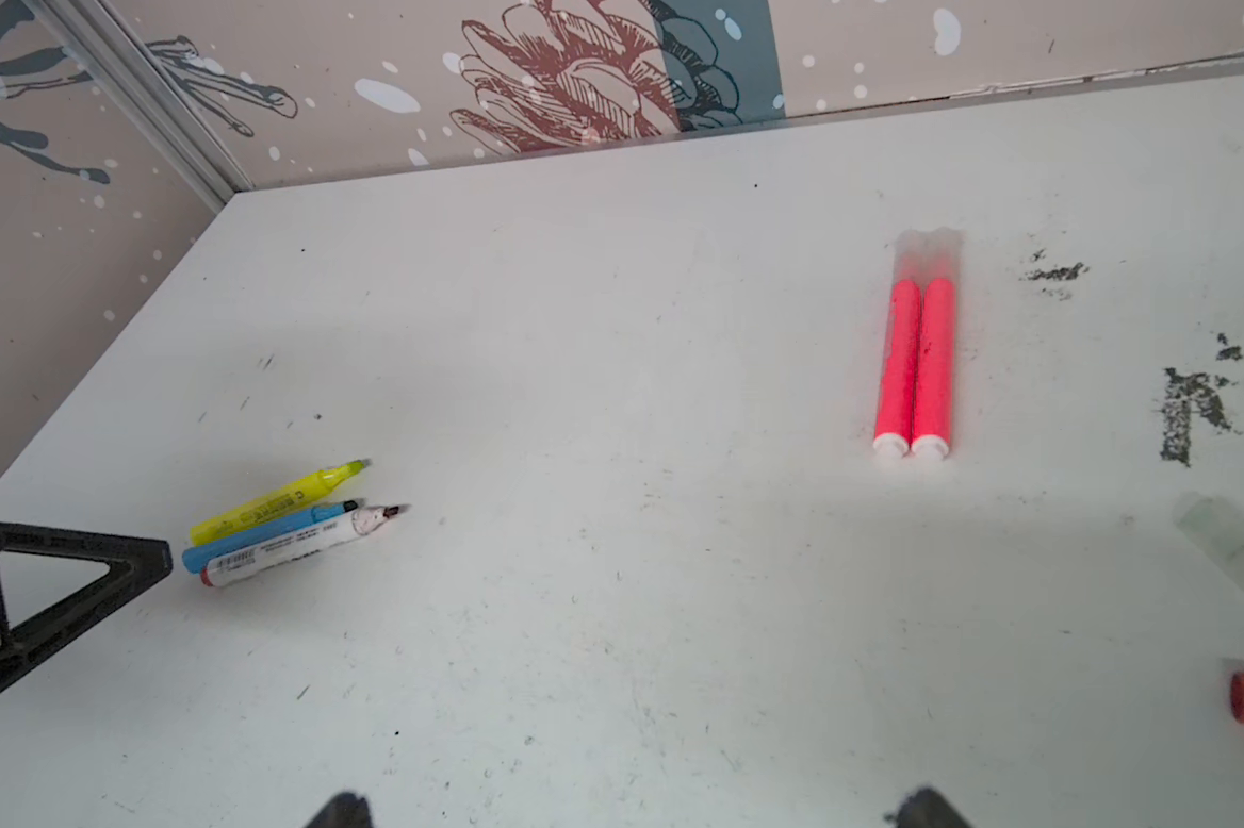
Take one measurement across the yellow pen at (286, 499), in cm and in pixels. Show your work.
Actual size ≈ 12.0 cm
Edge pixels: (192, 541), (367, 464)
Size in the image = √((367 - 192)² + (541 - 464)²) = 191 px
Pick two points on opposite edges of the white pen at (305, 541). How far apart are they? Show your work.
Actual size ≈ 13.1 cm
Edge pixels: (200, 578), (403, 507)
Size in the image = √((403 - 200)² + (578 - 507)²) = 215 px
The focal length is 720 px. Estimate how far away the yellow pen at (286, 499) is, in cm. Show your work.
Depth = focal length · actual size / size in the image = 720 · 12.0 / 191 = 45.2 cm
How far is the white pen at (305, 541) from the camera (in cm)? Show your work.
Depth = focal length · actual size / size in the image = 720 · 13.1 / 215 = 43.9 cm
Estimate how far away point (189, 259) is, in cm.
72.2
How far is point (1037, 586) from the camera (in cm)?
28.3
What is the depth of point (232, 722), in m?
0.38
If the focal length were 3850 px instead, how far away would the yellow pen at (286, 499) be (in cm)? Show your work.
Depth = focal length · actual size / size in the image = 3850 · 12.0 / 191 = 241.9 cm
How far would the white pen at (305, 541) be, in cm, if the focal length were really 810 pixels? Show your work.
Depth = focal length · actual size / size in the image = 810 · 13.1 / 215 = 49.4 cm
